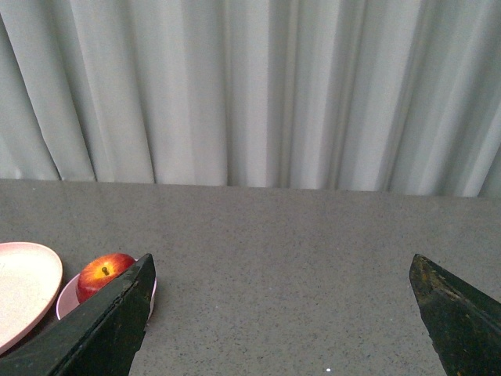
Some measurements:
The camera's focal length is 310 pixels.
<question>left or right of the gripper, the apple located at [108, 266]?</question>
<answer>Left.</answer>
<question>In the wrist cam view, is the apple located at [108, 266] up or down from where the gripper points, and by how much?</question>
<answer>7.6 inches down.</answer>
<question>Tell me whether the jaws would still fall short of the apple located at [108, 266] once pushed 3 inches along their axis. (Y/N)</question>
<answer>Y.</answer>
